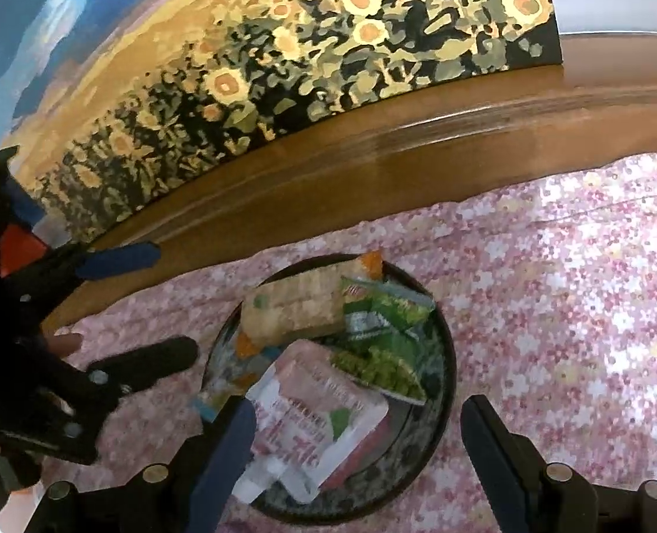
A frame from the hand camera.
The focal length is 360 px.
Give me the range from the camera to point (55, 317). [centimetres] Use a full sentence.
The camera sees point (55, 317) at a depth of 41.6 centimetres.
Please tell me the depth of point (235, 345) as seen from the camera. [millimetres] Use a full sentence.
The estimated depth of point (235, 345) from the camera is 241 millimetres.
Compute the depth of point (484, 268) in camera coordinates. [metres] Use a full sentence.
Point (484, 268) sits 0.207 metres from the camera.
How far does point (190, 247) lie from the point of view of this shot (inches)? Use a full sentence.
Point (190, 247) appears at a camera distance of 11.4 inches.
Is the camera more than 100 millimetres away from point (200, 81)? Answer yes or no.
Yes
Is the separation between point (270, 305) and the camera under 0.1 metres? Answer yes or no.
No
